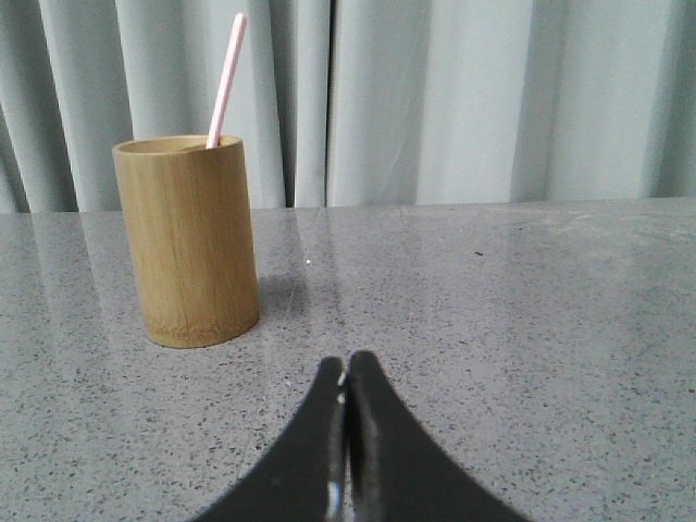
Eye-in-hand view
The yellow-brown bamboo cylinder at pixel <186, 238> lies at roughly 32.6 centimetres from the camera.
From the viewpoint of this photo, the pale pink chopstick at pixel <225, 79> is 38.3 centimetres away.
The camera depth at the spot at <184, 213> is 32.0 centimetres.
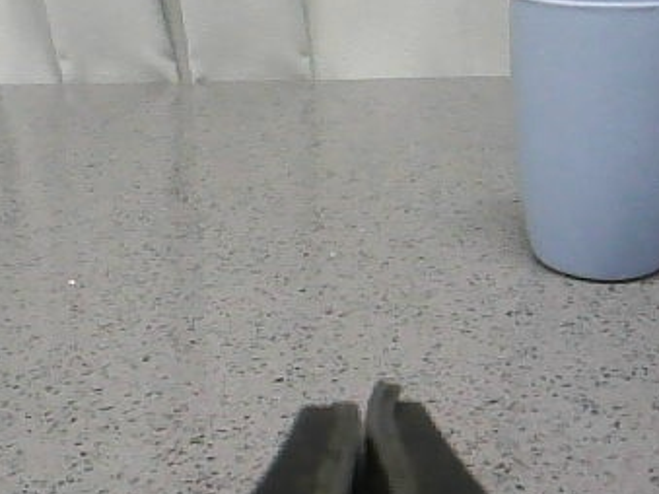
The spot at <490, 345> lies at roughly 32.0 centimetres from the camera.
From the viewpoint of this photo, the blue cup at pixel <621, 121> is 32.3 centimetres away.
The camera depth at the spot at <201, 473> is 26.2 centimetres.
